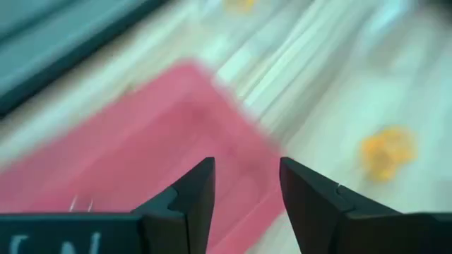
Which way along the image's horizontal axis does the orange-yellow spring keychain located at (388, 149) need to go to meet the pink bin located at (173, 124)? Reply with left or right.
Left
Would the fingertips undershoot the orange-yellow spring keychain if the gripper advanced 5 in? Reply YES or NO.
YES
